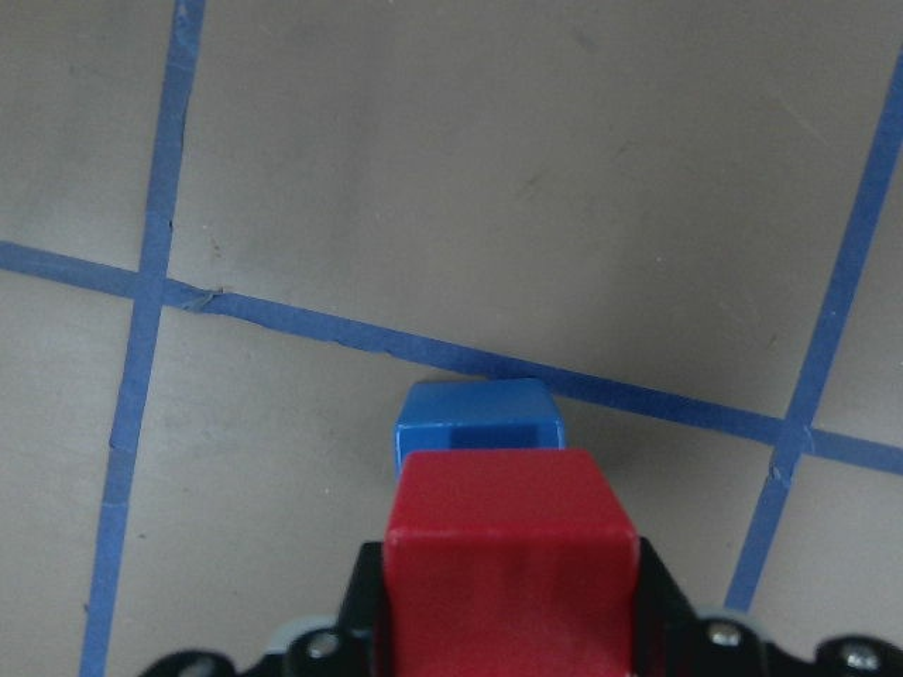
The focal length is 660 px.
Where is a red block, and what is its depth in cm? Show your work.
Pixel: (512, 546)
Edge pixels: (384, 563), (638, 563)
Span in pixels = 638 - 384 = 254 px
Actual span ≈ 4.9 cm
Distance from the camera = focal length · actual span / span in pixels = 660 · 4.9 / 254 = 12.7 cm
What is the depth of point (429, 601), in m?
0.13
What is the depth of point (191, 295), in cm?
23.3
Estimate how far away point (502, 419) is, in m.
0.19
